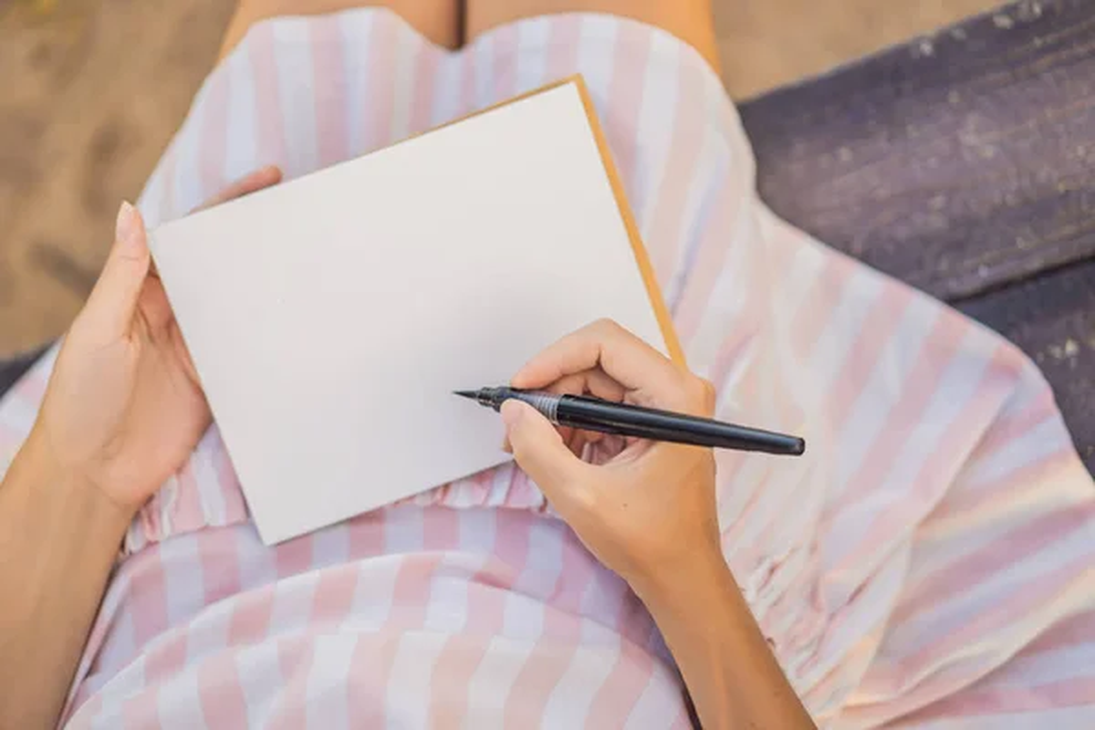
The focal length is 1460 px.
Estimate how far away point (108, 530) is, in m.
0.681
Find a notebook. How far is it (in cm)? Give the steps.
Position in the image: (402, 303)
Endpoints: (216, 420), (614, 172)
Apparent span = sqrt((614 - 216)^2 + (420 - 172)^2) = 469 px
Real span ≈ 21.7 cm
Depth = focal length * real span / apparent span = 1460 * 21.7 / 469 = 67.6 cm
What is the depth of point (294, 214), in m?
0.677
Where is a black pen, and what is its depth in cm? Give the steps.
Position in the image: (639, 420)
Endpoints: (457, 391), (803, 449)
Apparent span = sqrt((803 - 457)^2 + (449 - 391)^2) = 351 px
Real span ≈ 14.0 cm
Depth = focal length * real span / apparent span = 1460 * 14.0 / 351 = 58.2 cm
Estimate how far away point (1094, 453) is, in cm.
78.7
